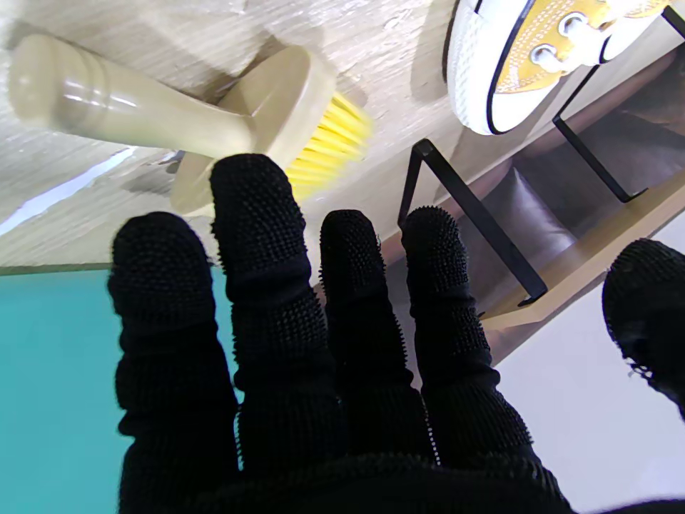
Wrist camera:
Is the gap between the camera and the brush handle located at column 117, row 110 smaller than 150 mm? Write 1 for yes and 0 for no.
1
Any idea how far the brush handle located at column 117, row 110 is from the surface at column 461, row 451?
roughly 117 mm
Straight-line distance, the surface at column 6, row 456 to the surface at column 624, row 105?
roughly 742 mm
